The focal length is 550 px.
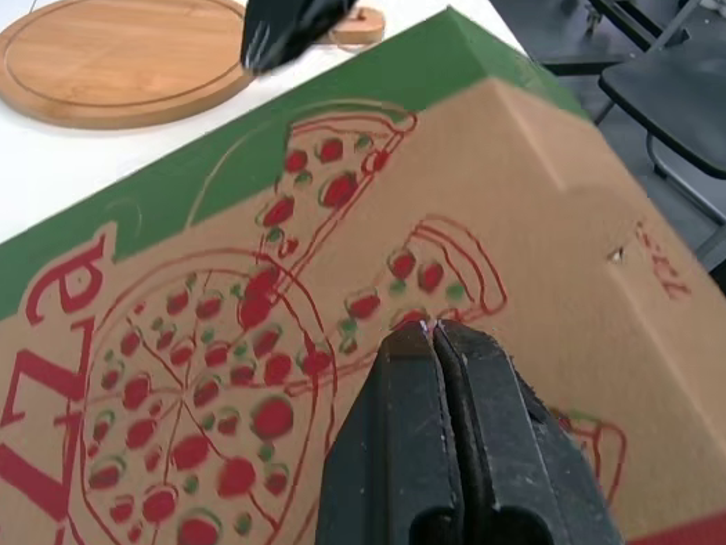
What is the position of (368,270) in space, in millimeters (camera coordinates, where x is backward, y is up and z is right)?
(-125, 0, 1)

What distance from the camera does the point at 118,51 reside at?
1.280ft

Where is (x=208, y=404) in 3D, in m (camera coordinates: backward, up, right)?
(-0.131, -0.032, -0.037)

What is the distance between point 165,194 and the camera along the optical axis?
6.77 inches

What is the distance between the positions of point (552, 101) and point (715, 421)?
99 millimetres

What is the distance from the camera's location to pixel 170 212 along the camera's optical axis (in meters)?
0.166

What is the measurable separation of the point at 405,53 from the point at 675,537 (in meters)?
0.134

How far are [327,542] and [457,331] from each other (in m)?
0.042

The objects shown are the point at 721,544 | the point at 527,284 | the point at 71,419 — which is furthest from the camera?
the point at 71,419

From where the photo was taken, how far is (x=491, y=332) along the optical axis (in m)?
0.106

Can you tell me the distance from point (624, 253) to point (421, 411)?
0.065 meters

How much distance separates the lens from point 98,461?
13.5 centimetres

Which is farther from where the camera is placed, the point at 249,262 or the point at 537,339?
the point at 249,262

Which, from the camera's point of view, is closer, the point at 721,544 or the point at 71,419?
the point at 721,544

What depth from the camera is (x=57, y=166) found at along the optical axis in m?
0.325

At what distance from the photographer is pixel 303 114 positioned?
0.163 metres

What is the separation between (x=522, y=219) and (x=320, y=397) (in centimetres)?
5.8

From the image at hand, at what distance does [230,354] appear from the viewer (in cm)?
13.5

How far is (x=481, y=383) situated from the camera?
0.072 m

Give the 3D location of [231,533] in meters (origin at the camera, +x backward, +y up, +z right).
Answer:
(-0.112, -0.054, -0.027)

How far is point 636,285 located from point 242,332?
8.9 centimetres

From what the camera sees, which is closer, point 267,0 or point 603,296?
point 603,296

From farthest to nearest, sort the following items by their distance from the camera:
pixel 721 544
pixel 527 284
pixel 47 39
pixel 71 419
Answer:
pixel 47 39 > pixel 71 419 > pixel 527 284 > pixel 721 544
